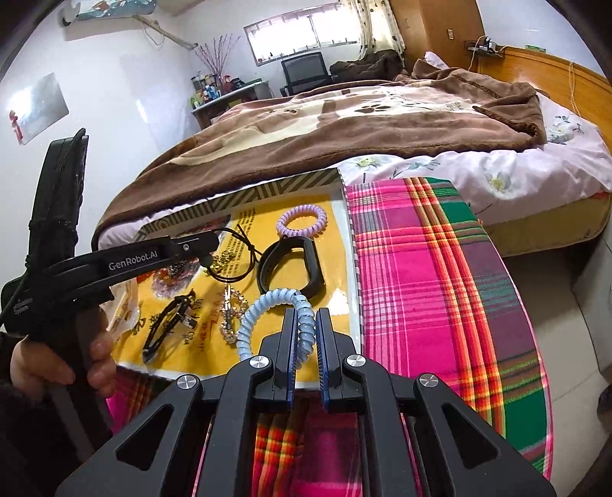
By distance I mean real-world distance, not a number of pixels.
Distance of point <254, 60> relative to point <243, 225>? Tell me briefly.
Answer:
About 103.6 inches, straight-line.
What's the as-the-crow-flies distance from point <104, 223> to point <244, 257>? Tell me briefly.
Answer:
26.3 inches
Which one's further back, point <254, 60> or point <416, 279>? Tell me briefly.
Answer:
Point <254, 60>, by depth.
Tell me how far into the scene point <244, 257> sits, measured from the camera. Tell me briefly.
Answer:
Close to 9.3 inches.
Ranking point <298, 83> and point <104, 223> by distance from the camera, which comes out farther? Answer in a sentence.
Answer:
Point <298, 83> lies farther out.
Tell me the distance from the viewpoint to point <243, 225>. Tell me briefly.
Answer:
11.1 inches or so.
